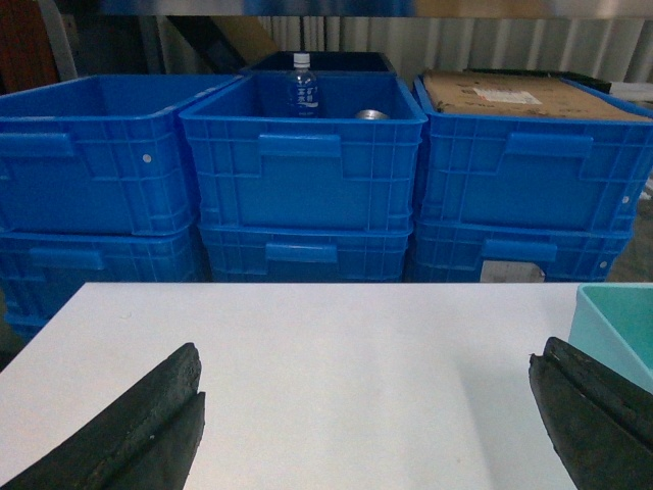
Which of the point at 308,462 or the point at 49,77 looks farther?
the point at 49,77

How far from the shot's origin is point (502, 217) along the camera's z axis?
1.988 ft

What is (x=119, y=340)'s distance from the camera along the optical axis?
47.5 centimetres

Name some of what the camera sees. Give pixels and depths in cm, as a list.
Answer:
- white table [336,346]: 46.8 cm

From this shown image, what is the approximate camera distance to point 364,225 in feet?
1.93

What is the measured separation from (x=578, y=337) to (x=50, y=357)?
0.55 m

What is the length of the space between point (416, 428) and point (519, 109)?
0.50 m

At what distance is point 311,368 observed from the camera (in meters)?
0.44

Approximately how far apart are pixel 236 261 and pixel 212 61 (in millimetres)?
919

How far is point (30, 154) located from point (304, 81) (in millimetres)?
477

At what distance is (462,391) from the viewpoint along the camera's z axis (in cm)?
41.0

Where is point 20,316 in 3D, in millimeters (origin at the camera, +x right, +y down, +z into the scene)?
(-497, 98, 650)

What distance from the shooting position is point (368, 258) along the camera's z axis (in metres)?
0.61

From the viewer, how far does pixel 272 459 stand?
347mm

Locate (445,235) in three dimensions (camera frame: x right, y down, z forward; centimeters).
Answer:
(16.8, -3.1, 62.7)

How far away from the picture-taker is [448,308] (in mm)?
525

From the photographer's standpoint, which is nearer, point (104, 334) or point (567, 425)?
point (567, 425)

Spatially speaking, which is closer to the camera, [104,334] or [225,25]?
[104,334]
